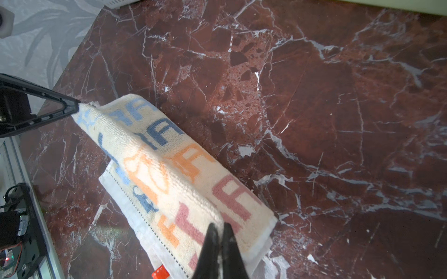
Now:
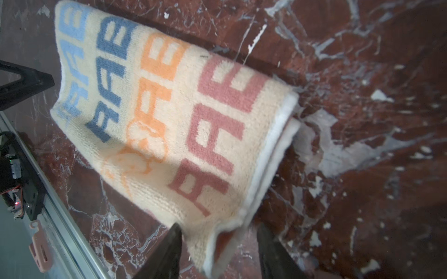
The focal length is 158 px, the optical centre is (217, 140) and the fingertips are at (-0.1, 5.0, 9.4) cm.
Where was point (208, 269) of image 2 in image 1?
out of view
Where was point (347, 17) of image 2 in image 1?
[295, 205]
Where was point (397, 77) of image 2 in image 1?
[319, 250]
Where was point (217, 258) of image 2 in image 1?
out of view
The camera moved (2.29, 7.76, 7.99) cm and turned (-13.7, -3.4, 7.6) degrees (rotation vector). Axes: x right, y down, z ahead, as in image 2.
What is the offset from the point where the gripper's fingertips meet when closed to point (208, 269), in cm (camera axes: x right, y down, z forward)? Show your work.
In image 1: out of view, so can't triangulate
Depth by eye ~ 8.5 cm
Right of the camera ~ -0.5 cm
Down from the camera ~ 6.5 cm
From the fingertips = (right, down, depth) - fingertips = (-0.5, 6.5, 8.5) - (-0.1, 5.0, 9.4) = (-0.4, 1.5, -0.9) cm
Would the fingertips close on that exact spot? yes
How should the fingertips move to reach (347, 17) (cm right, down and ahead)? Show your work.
In image 1: (295, 205)
Lens distortion: small, but non-square pixels can throw off triangulation
Depth by eye ~ 9.0 cm
Right of the camera ~ 7.4 cm
Down from the camera ~ -6.6 cm
From the fingertips = (right, down, depth) - fingertips = (7.4, -6.6, 9.0) - (-0.1, 5.0, 9.4) = (7.5, -11.6, -0.4) cm
Would the fingertips close on that exact spot? no
